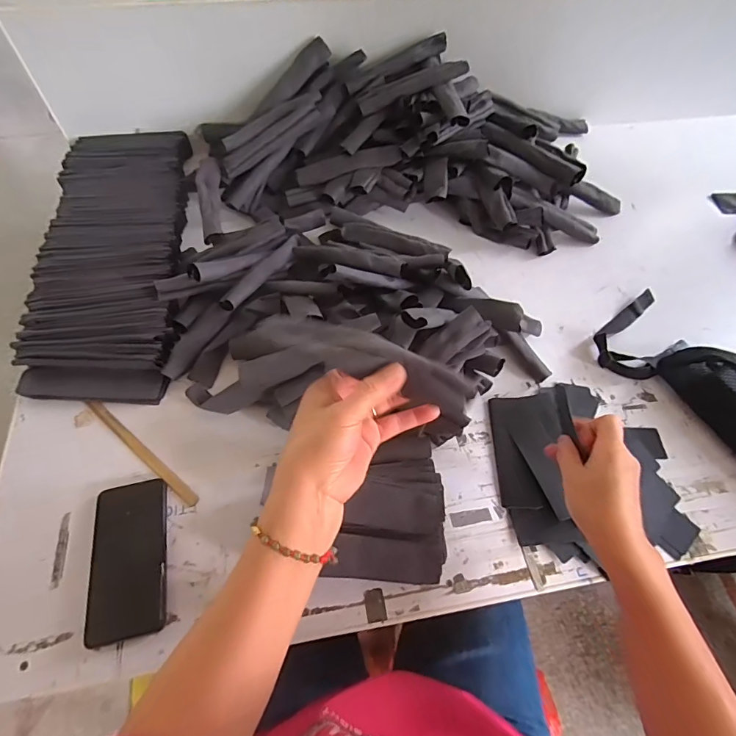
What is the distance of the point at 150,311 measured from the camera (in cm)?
60.5

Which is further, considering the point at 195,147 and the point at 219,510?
the point at 195,147

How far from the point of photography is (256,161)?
748 mm

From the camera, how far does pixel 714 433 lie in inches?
23.61

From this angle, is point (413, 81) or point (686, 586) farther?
point (686, 586)

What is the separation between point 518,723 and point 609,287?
25.26 inches

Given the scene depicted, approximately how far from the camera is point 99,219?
0.703 m

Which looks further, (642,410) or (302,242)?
(302,242)

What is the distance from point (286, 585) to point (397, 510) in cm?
19.5

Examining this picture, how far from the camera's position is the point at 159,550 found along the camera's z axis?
0.492 m

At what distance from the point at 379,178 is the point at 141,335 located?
0.463 meters

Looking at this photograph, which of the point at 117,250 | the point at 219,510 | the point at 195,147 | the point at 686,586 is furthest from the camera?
the point at 686,586

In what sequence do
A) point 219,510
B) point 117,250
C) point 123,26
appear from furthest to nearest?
point 123,26, point 117,250, point 219,510

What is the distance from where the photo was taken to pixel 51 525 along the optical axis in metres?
0.513

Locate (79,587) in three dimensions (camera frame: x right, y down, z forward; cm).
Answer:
(-31.5, 24.0, 46.8)

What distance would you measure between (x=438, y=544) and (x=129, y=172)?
2.569 feet

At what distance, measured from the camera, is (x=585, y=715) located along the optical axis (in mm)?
1063

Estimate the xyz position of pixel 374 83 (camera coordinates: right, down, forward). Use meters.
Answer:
(0.012, -0.506, 0.762)

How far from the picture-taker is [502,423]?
0.585m

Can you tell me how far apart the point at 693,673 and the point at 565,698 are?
99.1 cm

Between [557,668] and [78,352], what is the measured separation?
1.306 metres

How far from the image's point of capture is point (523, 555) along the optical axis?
513mm

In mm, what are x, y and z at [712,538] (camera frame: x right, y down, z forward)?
(429, 212, 535)
